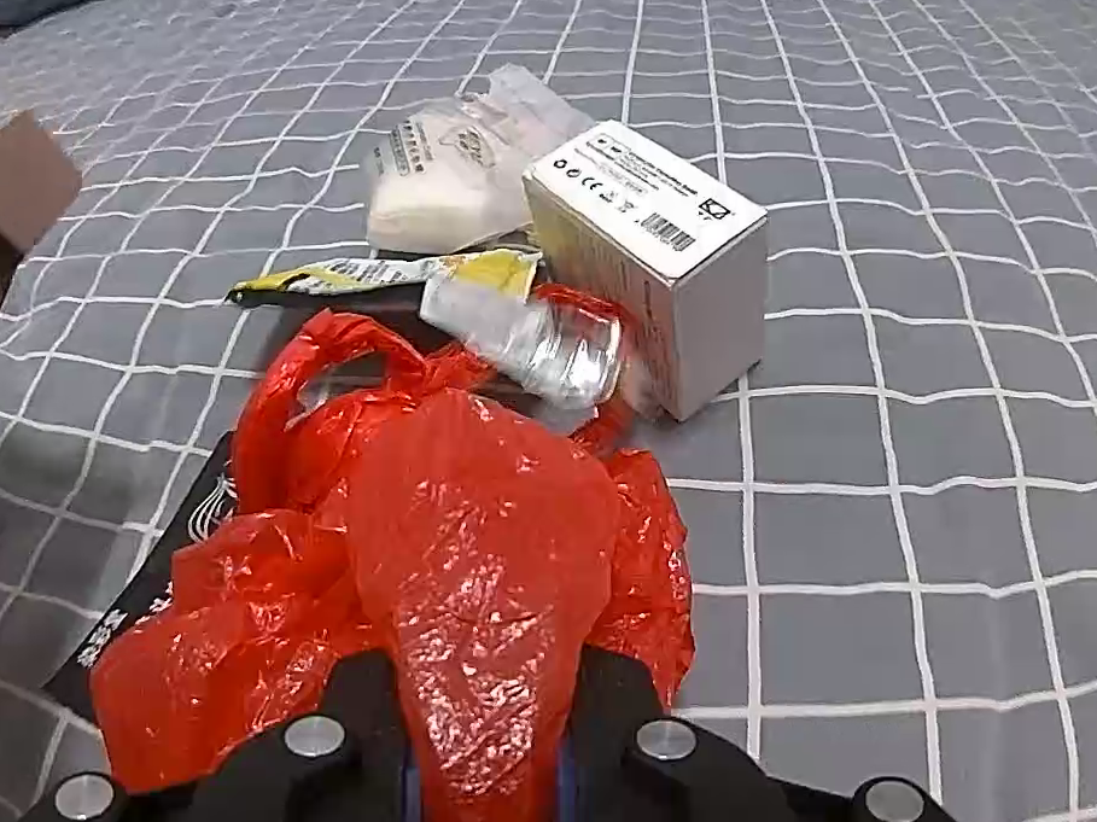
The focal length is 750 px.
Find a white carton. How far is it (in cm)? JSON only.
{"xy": [658, 255], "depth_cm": 19.2}
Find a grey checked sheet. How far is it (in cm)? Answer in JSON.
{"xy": [1019, 375], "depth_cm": 22.6}
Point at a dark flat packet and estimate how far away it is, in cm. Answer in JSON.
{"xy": [152, 575], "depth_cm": 22.0}
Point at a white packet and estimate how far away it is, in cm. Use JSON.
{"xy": [442, 194], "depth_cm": 28.5}
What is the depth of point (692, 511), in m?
0.213
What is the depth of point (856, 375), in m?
0.236
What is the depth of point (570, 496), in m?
0.108
